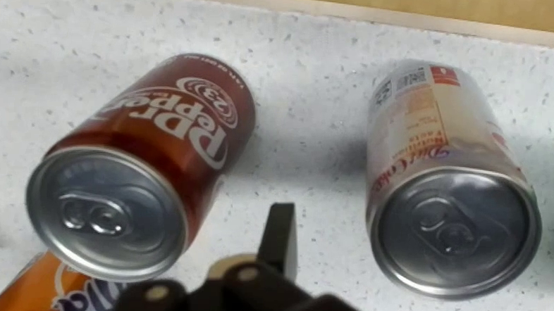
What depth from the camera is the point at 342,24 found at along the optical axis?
241mm

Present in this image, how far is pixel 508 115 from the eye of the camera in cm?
24.7

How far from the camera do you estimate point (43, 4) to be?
260mm

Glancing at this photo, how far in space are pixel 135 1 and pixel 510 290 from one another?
0.261 m

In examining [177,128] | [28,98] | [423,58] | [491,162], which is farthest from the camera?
[28,98]

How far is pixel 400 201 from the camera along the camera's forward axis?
0.165 meters

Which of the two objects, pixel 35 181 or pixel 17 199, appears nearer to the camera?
pixel 35 181

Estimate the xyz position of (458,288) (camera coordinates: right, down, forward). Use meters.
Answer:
(0.063, 0.046, 0.173)

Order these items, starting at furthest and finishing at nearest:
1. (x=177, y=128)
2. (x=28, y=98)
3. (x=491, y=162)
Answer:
(x=28, y=98) → (x=177, y=128) → (x=491, y=162)

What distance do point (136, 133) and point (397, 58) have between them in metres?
0.129

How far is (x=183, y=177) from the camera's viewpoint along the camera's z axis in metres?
0.177

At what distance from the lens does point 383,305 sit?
12.55 inches

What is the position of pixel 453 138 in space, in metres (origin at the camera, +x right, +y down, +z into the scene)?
(0.060, -0.006, 0.170)

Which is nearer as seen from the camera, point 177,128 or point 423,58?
point 177,128

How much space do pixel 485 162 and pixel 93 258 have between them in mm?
135

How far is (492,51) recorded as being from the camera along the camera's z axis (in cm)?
23.3

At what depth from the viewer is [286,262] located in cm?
12.9

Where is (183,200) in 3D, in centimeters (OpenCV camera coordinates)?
(-3.0, 1.5, 17.5)

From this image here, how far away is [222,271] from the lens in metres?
0.120

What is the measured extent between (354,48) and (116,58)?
0.386 ft

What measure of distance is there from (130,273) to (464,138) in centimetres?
12.5

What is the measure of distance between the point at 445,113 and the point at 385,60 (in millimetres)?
68

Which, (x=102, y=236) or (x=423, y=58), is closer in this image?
(x=102, y=236)
